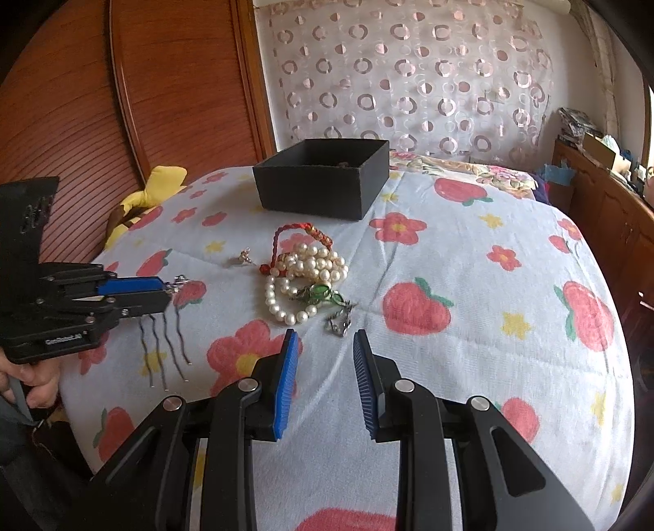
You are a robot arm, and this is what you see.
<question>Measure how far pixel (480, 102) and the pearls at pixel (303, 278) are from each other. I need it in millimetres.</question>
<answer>Measured point to point, pixel (480, 102) and the pearls at pixel (303, 278) are 2051 mm apart.</answer>
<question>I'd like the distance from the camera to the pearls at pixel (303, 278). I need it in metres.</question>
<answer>The estimated depth of the pearls at pixel (303, 278) from the camera is 0.191 m.</answer>
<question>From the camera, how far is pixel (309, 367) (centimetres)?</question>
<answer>The distance from the camera to pixel (309, 367) is 14.2 cm.</answer>
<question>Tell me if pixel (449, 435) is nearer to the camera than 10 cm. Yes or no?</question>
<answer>Yes.</answer>
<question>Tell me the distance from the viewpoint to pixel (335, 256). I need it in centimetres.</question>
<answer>From the viewpoint of this photo, pixel (335, 256) is 19.5 cm away.</answer>
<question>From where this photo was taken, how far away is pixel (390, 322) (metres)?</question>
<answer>Pixel (390, 322) sits 0.159 m from the camera.</answer>
